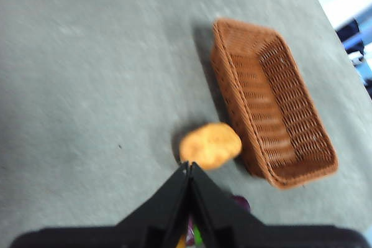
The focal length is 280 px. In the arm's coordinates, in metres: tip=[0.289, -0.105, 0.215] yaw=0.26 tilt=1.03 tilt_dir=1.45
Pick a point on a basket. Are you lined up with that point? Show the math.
Basket: at (271, 102)
Going straight down, the gripper lands at: (79, 236)
Offset right in the image ≈ 0.303 m
Offset up in the image ≈ 0.260 m
Image right, in the arm's axes = (cos(yaw), sin(yaw)) = (cos(0.26), sin(0.26)) = (0.966, 0.257)
Image up, in the arm's axes = (-sin(yaw), cos(yaw)) = (-0.257, 0.966)
Move = offset right · image right + offset up · image up = 0.303 · (0.966, 0.257) + 0.260 · (-0.257, 0.966) = (0.226, 0.329) m
New position = tip + move = (0.289, -0.105) + (0.226, 0.329) = (0.515, 0.224) m
Length of the move = √(0.226² + 0.329²) = 0.399 m
Lined up (within 0.02 m)? 0.399 ≥ 0.02, so no
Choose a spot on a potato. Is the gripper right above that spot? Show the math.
Potato: at (210, 145)
Going straight down, the gripper lands at: (79, 236)
Offset right in the image ≈ 0.122 m
Offset up in the image ≈ 0.106 m
Image right, in the arm's axes = (cos(yaw), sin(yaw)) = (cos(0.26), sin(0.26)) = (0.966, 0.257)
Image up, in the arm's axes = (-sin(yaw), cos(yaw)) = (-0.257, 0.966)
Move = offset right · image right + offset up · image up = 0.122 · (0.966, 0.257) + 0.106 · (-0.257, 0.966) = (0.091, 0.134) m
New position = tip + move = (0.289, -0.105) + (0.091, 0.134) = (0.380, 0.029) m
Length of the move = √(0.091² + 0.134²) = 0.162 m
Lined up (within 0.02 m)? 0.162 ≥ 0.02, so no
